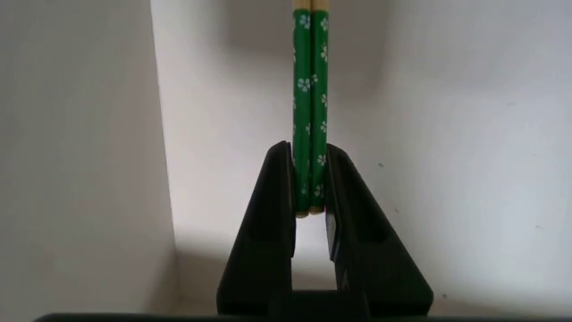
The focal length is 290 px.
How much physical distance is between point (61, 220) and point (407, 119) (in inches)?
7.05

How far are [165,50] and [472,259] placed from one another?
241 millimetres

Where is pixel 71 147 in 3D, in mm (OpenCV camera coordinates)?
(-91, -6, 123)

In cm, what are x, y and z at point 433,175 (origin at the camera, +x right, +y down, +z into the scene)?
(9.2, 0.9, 17.9)

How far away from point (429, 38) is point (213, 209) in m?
0.175

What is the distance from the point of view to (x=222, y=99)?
0.600ft

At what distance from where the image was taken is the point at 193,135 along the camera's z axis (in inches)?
7.64

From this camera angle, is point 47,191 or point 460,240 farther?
point 460,240

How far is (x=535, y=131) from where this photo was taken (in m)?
0.156

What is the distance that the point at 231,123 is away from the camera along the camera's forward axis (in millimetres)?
189

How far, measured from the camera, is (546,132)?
15.5 centimetres

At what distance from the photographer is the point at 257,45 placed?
166 mm

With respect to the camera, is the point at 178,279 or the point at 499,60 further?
the point at 178,279

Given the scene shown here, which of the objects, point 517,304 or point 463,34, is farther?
point 517,304

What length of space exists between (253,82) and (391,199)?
116 mm

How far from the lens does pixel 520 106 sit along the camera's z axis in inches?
6.00

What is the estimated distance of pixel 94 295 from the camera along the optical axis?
15.0 centimetres

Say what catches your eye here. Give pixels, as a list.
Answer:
- chopsticks (309, 89)
